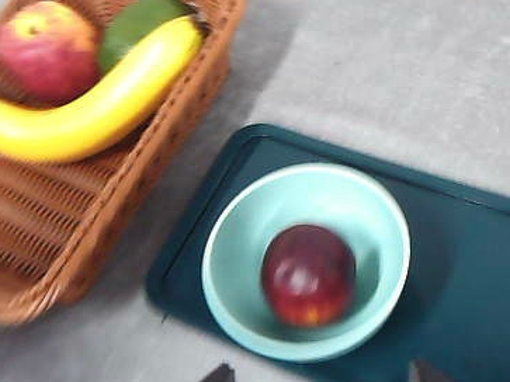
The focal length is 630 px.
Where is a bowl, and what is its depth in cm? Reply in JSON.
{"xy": [231, 263], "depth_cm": 38.6}
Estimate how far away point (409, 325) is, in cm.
39.1
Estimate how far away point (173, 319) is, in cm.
42.2
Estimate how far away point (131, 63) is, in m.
0.44
